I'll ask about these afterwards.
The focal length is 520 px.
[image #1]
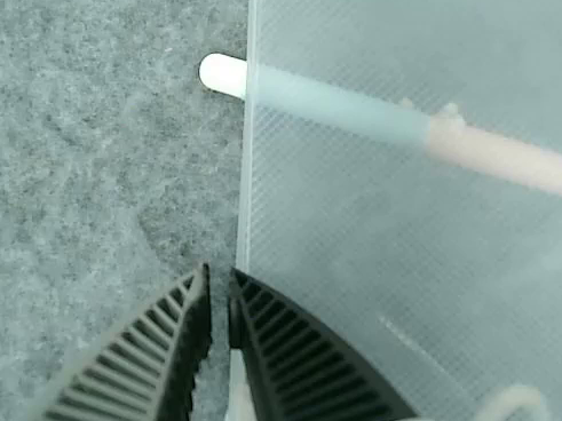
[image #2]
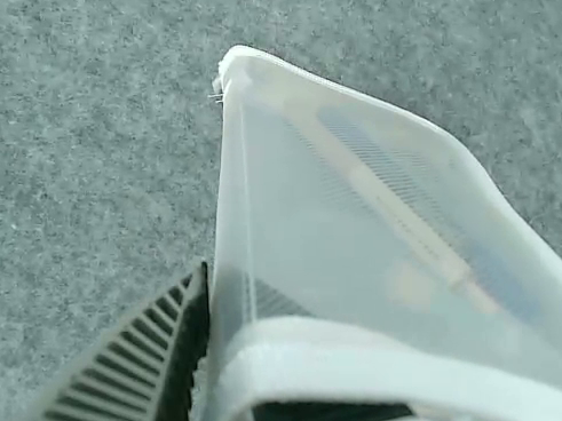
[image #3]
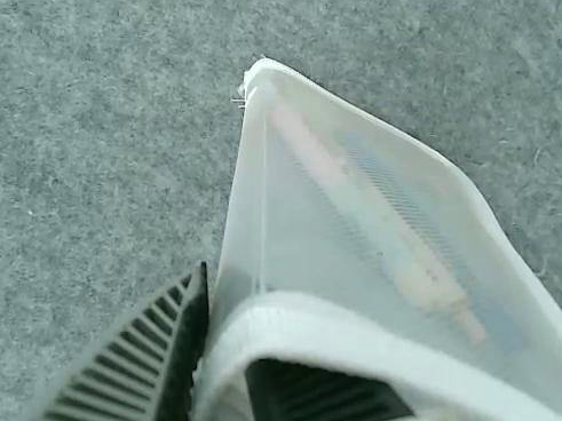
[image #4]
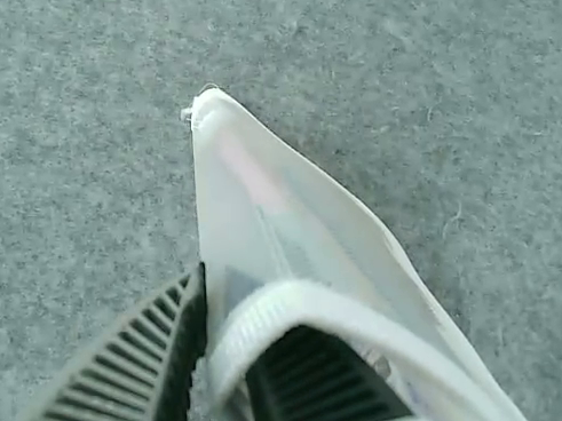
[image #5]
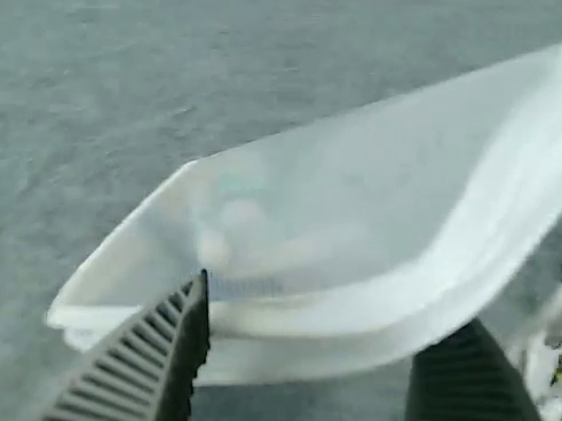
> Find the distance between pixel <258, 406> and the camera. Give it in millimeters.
225mm.
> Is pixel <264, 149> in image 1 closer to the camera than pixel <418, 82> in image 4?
Yep.
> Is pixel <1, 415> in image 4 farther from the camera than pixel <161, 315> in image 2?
Yep.
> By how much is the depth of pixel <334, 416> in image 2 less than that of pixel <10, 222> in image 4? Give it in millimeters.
184mm.
